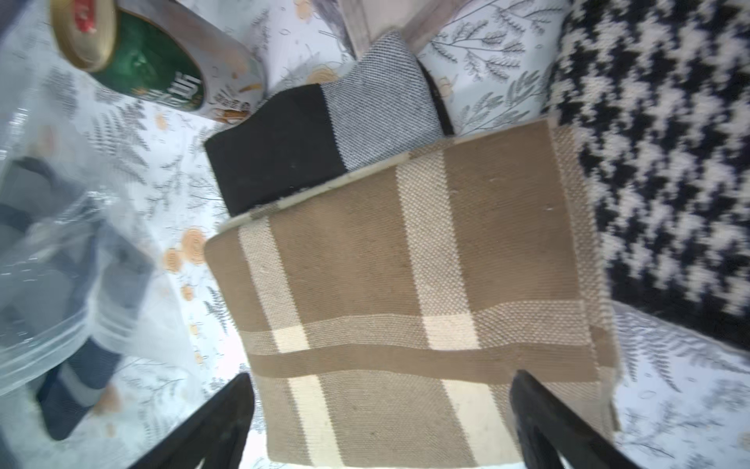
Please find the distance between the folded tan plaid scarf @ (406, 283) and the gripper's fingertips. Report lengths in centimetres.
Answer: 8.3cm
